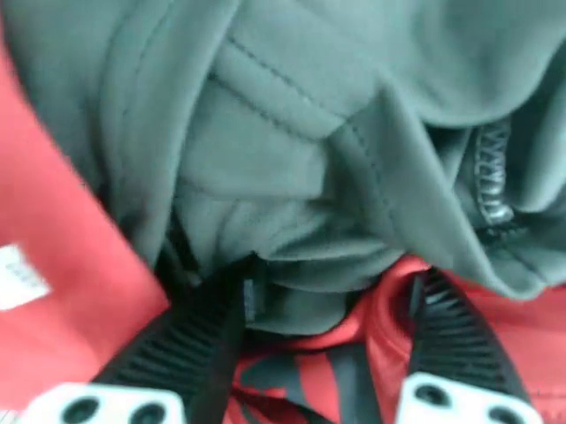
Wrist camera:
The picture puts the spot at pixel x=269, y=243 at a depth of 123 mm.
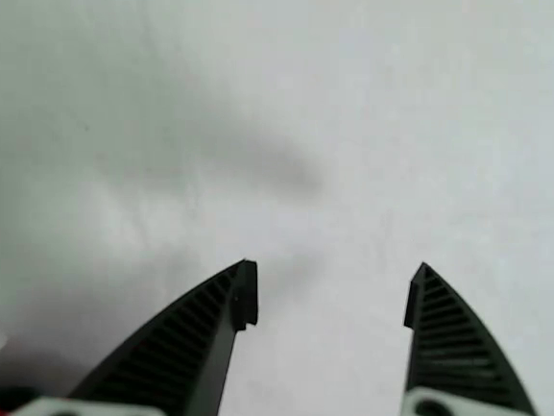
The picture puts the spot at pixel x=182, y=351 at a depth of 94 mm.
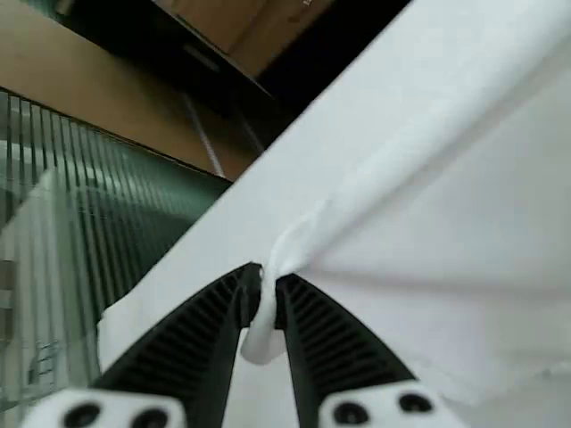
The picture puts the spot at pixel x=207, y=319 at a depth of 102 mm.
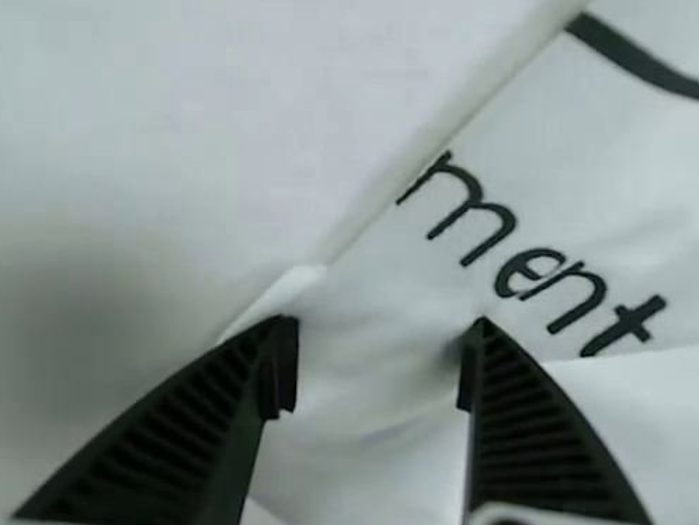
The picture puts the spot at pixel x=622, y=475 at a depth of 89 mm.
